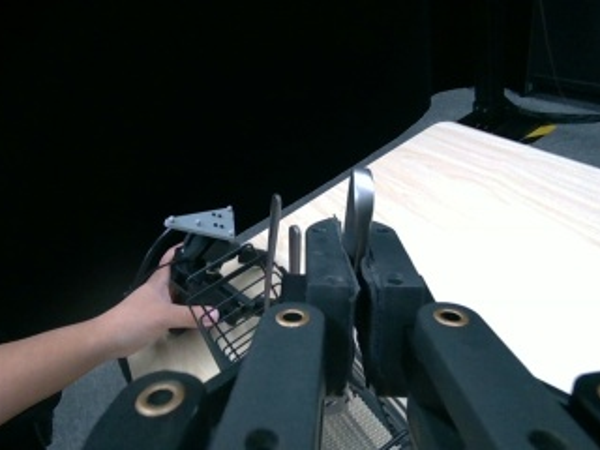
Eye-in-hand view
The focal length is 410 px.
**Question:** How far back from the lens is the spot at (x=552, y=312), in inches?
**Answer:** about 14.8 in

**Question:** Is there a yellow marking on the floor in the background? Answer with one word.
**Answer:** Yes

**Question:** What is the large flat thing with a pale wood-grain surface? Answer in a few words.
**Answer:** A table top

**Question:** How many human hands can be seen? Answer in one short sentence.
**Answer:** There is one human hand.

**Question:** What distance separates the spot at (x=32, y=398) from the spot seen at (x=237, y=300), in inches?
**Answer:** about 8.4 in

